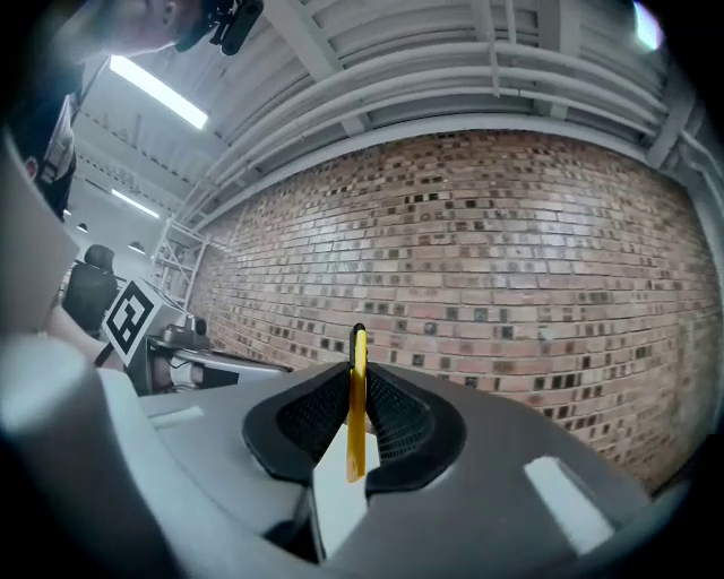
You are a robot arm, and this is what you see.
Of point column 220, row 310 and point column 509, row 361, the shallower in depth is point column 509, row 361.
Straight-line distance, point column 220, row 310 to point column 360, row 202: 146.7 centimeters.
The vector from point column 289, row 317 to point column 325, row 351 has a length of 29.9 centimeters.
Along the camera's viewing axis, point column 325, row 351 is 73.5 centimeters out.
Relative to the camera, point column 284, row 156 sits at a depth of 171.0 centimeters.
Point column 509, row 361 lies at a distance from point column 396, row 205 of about 82.8 centimeters.
